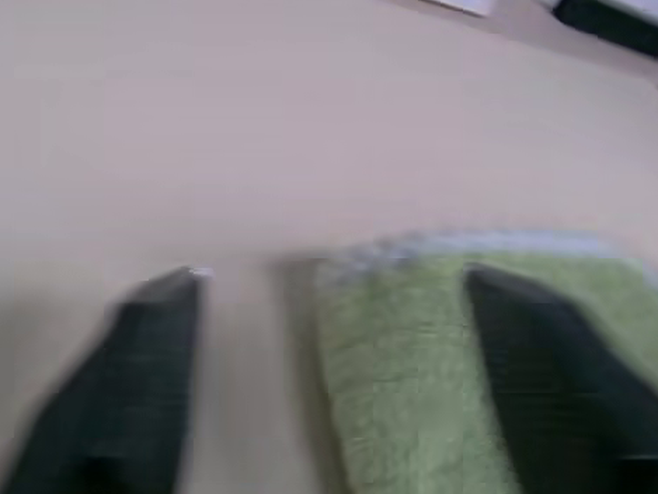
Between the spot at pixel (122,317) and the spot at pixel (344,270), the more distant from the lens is the spot at pixel (344,270).
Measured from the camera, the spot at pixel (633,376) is 3 in away.
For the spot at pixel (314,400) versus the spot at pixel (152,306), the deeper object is the spot at pixel (314,400).
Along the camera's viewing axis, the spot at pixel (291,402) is 6 in out.
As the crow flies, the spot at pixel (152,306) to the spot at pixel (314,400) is 3 in.
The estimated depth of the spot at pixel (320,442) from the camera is 6 in.
